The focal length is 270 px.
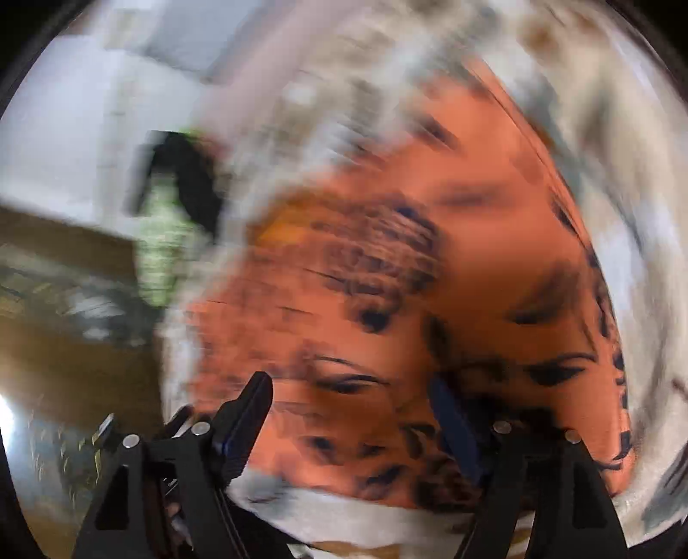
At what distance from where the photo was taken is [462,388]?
0.10 m

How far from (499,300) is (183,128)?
42.48 inches

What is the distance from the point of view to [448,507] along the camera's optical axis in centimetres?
8.4

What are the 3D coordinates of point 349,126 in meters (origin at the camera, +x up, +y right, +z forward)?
(0.211, 0.001, 0.265)

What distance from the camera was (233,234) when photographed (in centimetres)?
45.6

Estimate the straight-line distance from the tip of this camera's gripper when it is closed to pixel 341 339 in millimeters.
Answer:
25

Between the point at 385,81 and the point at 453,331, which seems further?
the point at 385,81

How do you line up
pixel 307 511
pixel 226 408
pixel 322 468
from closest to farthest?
pixel 226 408
pixel 322 468
pixel 307 511

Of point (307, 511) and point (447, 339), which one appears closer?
point (447, 339)

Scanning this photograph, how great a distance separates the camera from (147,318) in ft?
3.48

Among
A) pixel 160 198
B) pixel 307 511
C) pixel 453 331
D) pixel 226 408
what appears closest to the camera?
pixel 226 408

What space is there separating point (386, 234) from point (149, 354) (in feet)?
4.44

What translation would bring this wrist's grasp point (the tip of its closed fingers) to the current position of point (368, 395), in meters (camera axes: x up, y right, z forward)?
(-0.011, 0.009, 0.001)

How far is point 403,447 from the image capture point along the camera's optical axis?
11.0cm

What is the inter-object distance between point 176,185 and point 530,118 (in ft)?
2.31

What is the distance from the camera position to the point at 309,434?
153 mm

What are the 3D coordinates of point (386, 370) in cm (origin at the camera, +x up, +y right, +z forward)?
(-3.3, 1.9, 12.7)

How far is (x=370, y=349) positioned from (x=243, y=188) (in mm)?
501

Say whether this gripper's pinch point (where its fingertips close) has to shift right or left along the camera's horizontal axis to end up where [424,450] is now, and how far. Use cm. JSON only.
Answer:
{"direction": "right", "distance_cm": 3.3}

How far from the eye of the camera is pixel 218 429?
2.86 inches

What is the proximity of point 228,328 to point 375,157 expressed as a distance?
9.64 inches

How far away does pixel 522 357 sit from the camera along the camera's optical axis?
0.275ft

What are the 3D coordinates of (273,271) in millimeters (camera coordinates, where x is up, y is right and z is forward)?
(29, -70, 239)

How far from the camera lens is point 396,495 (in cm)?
10.1

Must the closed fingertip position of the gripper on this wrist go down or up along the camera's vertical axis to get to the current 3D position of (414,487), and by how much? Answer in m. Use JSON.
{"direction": "down", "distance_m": 0.049}

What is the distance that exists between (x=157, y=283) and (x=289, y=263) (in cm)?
70.7

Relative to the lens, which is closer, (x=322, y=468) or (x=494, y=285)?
(x=494, y=285)
